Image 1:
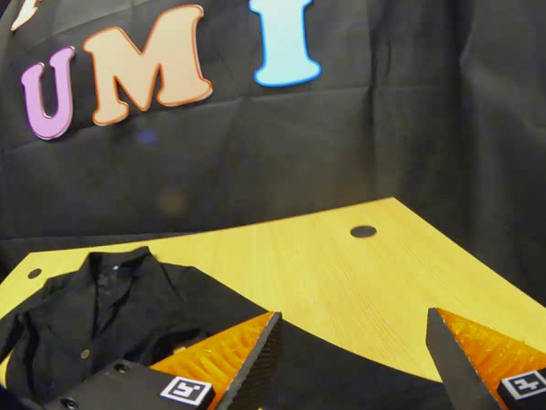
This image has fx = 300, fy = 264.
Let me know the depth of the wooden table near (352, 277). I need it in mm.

435 mm from the camera.

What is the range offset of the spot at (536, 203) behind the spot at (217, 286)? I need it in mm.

About 111 mm further away.

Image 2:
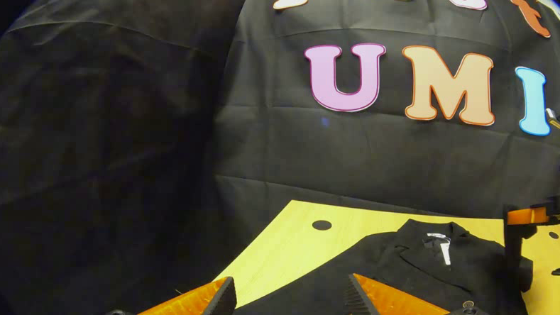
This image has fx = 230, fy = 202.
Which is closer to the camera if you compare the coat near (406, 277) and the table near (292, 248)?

The coat sits closer.

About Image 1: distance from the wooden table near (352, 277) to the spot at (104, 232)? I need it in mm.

That's roughly 773 mm.

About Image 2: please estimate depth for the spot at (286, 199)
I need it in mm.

908 mm from the camera.

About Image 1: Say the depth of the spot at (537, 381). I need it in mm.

I'd estimate 48 mm.

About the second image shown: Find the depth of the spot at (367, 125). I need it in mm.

Looks like 737 mm.

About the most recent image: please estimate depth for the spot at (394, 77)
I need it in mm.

653 mm from the camera.

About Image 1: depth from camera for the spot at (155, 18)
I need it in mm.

Close to 641 mm.

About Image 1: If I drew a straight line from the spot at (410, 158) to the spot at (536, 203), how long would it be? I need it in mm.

Roughly 369 mm in a straight line.

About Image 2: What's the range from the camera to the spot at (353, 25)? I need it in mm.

Close to 683 mm.

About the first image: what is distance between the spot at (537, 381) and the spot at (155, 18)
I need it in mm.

Estimated: 965 mm.

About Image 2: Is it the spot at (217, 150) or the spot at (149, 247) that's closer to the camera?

The spot at (149, 247) is nearer.

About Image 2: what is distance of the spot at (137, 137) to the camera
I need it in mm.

504 mm, roughly.

